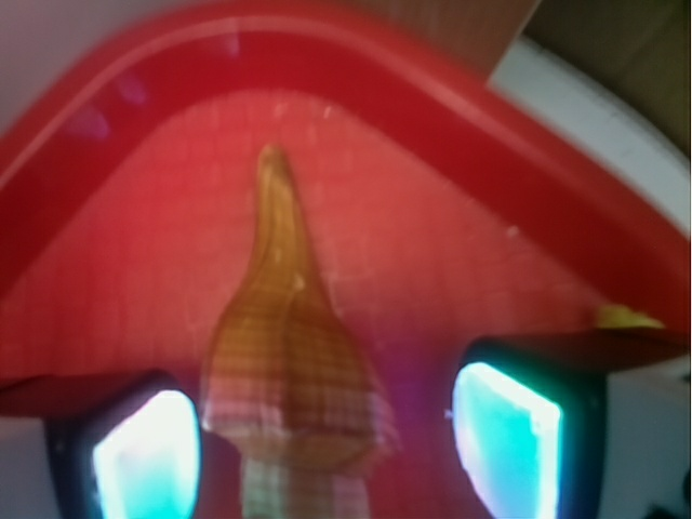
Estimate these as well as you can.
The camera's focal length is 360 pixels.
1. depth from camera for pixel (174,43)
[centimetres] Round it. Write numbers in words.
eight centimetres
2. depth from camera for pixel (505,290)
[centimetres] Round it. Write numbers in words.
eight centimetres
3. depth from camera for pixel (207,262)
[centimetres] Round it. Write numbers in words.
eight centimetres
4. depth from camera for pixel (101,74)
[centimetres] Round it. Write numbers in words.
eight centimetres
5. depth from camera for pixel (555,327)
[centimetres] Round it. Write numbers in words.
eight centimetres
6. depth from camera for pixel (31,32)
[centimetres] Round it. Write numbers in words.
eight centimetres
